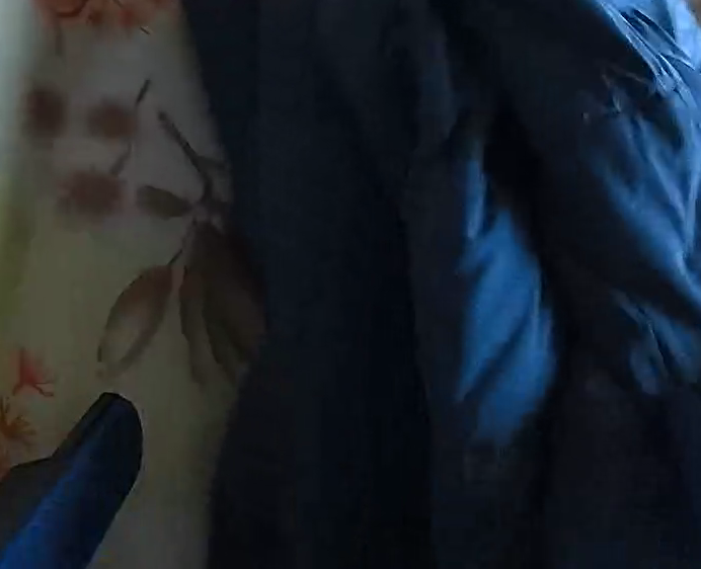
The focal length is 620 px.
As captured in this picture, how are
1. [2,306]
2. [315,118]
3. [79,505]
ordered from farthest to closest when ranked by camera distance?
[315,118] > [2,306] > [79,505]

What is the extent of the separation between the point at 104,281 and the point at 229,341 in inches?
1.37

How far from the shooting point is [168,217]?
0.149m

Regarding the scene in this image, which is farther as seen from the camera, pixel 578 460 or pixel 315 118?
pixel 315 118

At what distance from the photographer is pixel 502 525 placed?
3.91 inches

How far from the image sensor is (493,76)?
11.4 cm

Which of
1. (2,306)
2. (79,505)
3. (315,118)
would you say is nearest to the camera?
(79,505)

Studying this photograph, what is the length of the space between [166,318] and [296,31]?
72mm

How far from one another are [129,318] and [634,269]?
105 millimetres

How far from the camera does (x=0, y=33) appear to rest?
0.372 feet

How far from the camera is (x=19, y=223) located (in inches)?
4.57

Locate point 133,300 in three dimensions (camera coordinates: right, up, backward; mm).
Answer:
(-49, -4, -135)

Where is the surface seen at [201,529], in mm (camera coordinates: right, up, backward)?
(-34, -55, -130)

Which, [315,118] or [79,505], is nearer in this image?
[79,505]

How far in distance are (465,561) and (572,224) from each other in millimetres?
63

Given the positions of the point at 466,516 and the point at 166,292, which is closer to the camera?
the point at 466,516

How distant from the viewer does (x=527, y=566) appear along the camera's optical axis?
9.9 centimetres

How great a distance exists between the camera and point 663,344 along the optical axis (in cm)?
10.1

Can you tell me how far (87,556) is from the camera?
0.088 metres

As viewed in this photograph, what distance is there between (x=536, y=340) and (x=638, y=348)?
0.019m

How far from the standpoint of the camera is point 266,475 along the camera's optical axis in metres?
0.130

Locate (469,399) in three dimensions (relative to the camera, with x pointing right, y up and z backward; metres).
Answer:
(0.019, -0.019, -0.101)

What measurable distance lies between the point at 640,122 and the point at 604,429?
57 mm
